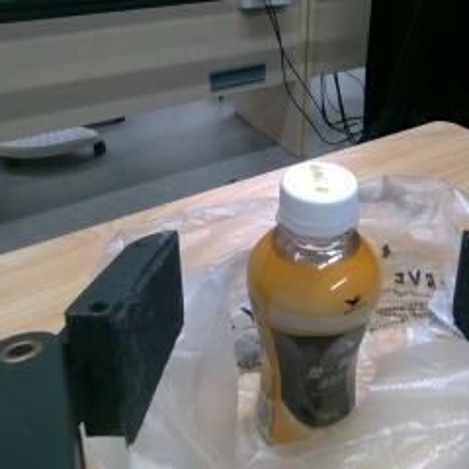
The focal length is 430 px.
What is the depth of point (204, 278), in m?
0.258
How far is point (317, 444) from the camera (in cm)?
16.1
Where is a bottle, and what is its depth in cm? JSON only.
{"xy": [311, 260], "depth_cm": 16.4}
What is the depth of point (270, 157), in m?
1.788
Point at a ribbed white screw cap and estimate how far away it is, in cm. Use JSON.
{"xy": [317, 184], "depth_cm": 15.7}
